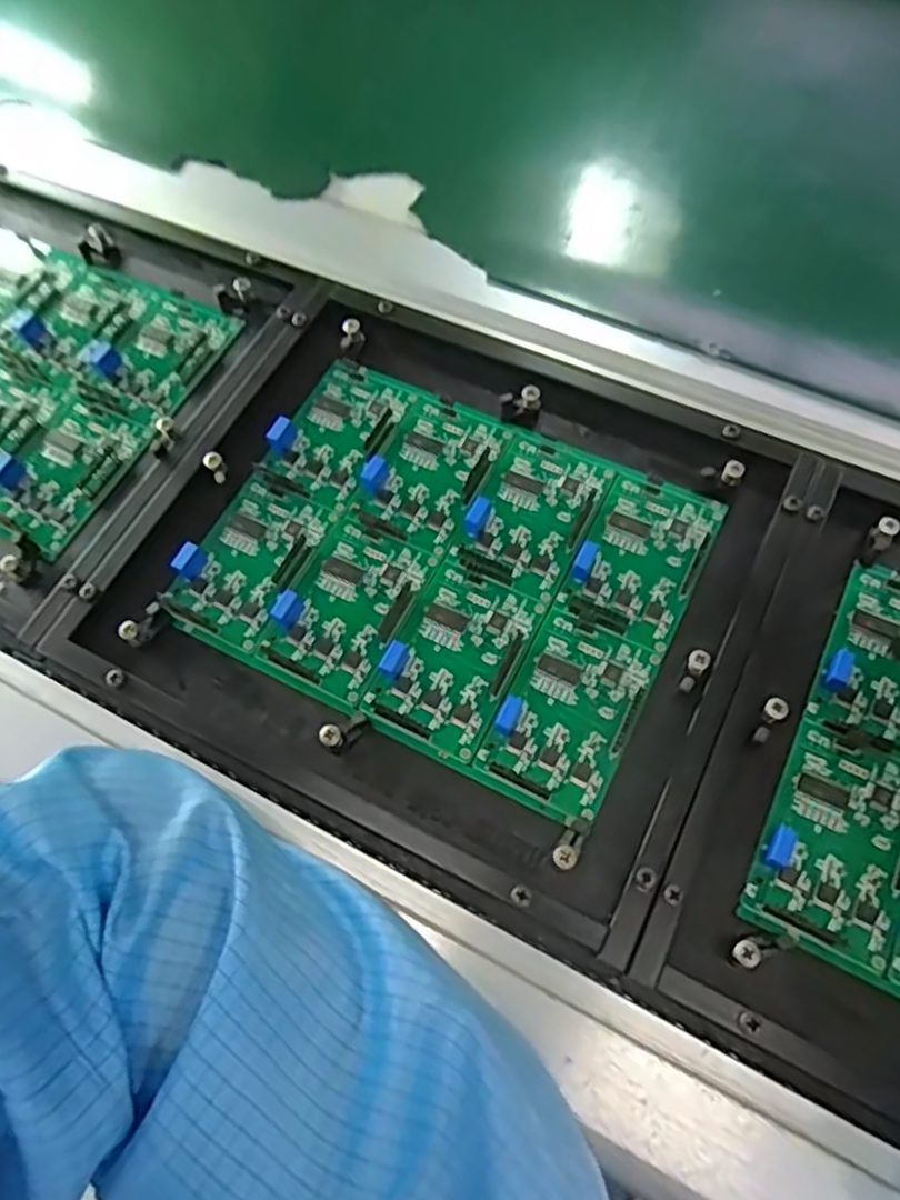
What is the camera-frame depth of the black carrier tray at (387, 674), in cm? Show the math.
Opposite edges: (70, 563), (769, 805)
Actual span across the view ≈ 31.8 cm
Apparent span = √((769 − 70)² + (805 − 563)²) = 740 px
Focal length ≈ 760 px
Distance = focal length × actual span ÷ apparent span = 760 × 31.8 ÷ 740 = 32.7 cm
